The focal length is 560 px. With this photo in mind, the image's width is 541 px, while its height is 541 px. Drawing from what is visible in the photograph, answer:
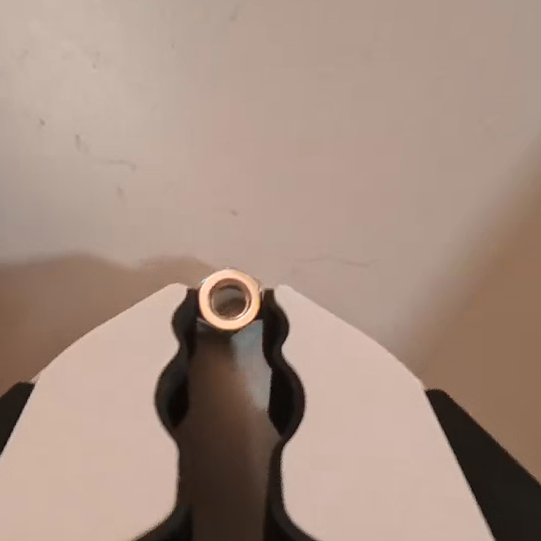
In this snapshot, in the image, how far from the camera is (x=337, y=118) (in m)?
0.174

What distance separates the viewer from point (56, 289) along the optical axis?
0.505ft

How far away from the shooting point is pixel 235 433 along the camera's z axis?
142 mm

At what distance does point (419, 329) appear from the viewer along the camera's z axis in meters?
0.154

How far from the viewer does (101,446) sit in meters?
0.080

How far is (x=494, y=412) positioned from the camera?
0.482 feet

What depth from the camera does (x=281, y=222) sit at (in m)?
0.163

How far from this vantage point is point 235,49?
0.594ft

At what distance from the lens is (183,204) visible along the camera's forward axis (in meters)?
0.164
